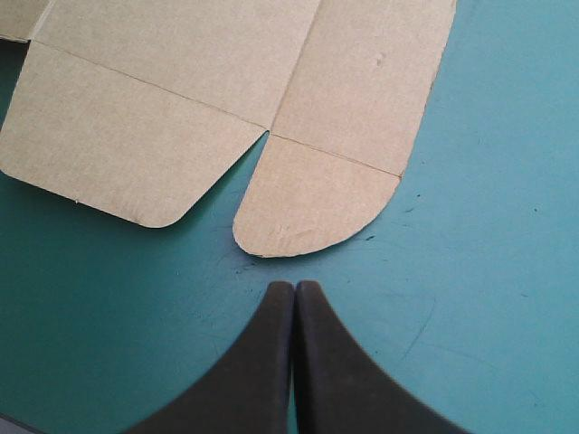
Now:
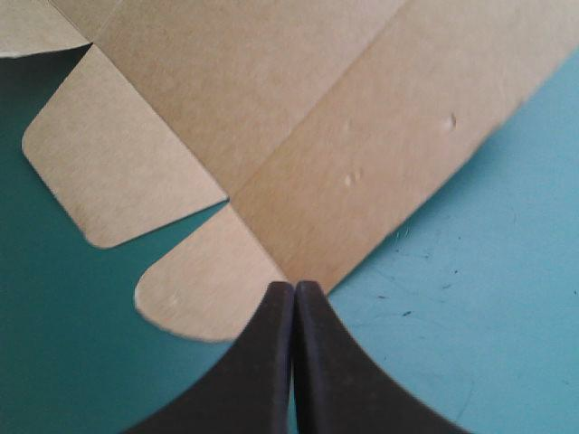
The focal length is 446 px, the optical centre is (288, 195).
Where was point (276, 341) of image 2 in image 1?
on the gripper
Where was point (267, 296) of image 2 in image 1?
on the gripper
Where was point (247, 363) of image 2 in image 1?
on the gripper
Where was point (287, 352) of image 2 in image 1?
on the gripper
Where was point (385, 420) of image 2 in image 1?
on the gripper
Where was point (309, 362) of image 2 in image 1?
on the gripper
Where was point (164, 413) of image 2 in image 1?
on the gripper
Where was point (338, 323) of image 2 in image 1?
on the gripper
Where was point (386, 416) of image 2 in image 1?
on the gripper
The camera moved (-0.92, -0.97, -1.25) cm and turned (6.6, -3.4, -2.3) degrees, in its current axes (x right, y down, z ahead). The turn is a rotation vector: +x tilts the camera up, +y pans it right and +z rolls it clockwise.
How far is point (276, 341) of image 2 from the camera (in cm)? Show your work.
Match in image 1: it moves with the camera, so can't triangulate
Estimated depth ≈ 8.8 cm
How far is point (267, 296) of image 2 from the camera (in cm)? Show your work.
Match in image 1: it moves with the camera, so can't triangulate
Estimated depth ≈ 10.8 cm
